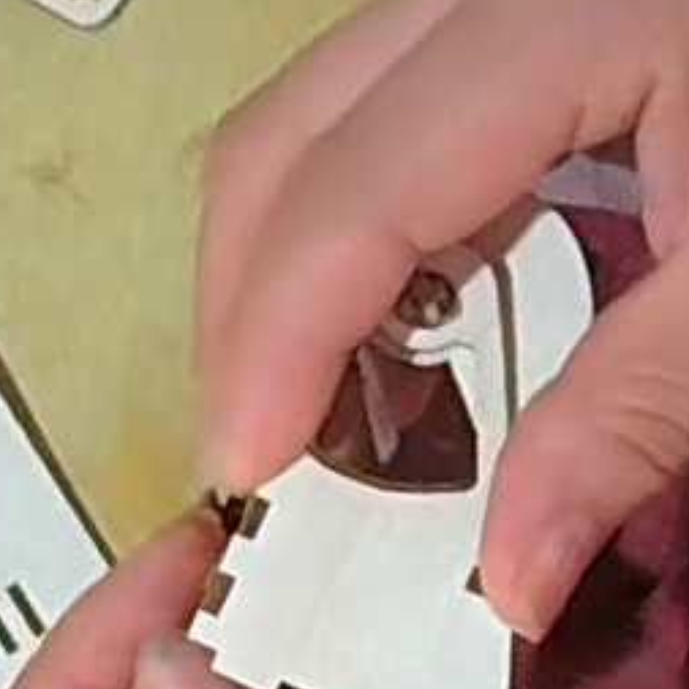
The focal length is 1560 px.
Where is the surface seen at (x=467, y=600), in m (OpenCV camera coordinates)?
(0.017, 0.036, 0.221)

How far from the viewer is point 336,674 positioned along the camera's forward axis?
0.218 metres

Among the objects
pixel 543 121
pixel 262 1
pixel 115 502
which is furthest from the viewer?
pixel 262 1

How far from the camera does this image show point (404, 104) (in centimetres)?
20.4

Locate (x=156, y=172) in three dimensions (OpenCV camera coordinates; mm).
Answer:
(-43, -39, 359)

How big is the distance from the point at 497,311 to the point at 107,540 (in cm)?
13.3

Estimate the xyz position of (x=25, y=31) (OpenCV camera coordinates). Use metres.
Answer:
(-0.075, -0.074, 0.370)

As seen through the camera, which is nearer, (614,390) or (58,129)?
(614,390)

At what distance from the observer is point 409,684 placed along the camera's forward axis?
218mm

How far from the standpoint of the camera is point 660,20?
200 mm

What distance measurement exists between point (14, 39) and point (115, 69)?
0.083 ft

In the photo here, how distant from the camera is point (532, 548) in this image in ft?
0.687

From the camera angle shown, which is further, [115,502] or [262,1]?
[262,1]

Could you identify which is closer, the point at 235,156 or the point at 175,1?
the point at 235,156

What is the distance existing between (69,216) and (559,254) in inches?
6.12

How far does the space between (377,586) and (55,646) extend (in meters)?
0.049

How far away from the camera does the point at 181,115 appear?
1.189 ft

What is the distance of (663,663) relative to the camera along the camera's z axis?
0.437m

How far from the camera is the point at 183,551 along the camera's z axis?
0.745ft

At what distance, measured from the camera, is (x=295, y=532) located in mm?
223

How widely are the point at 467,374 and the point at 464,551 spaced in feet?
0.088

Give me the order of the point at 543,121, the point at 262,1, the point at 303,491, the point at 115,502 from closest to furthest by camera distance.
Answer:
the point at 543,121
the point at 303,491
the point at 115,502
the point at 262,1
